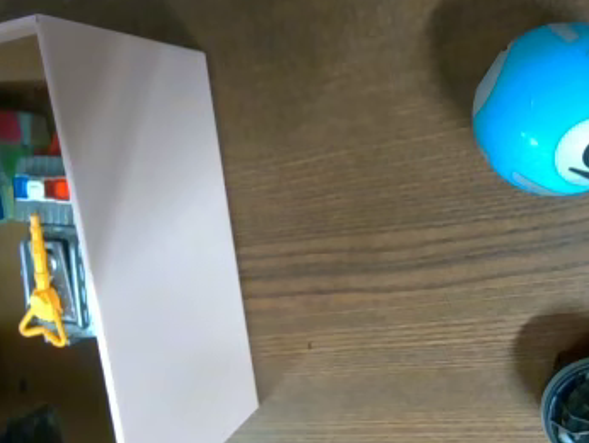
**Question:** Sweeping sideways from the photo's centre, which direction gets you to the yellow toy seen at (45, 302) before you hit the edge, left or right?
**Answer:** left

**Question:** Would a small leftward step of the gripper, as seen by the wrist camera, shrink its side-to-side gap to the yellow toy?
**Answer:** yes

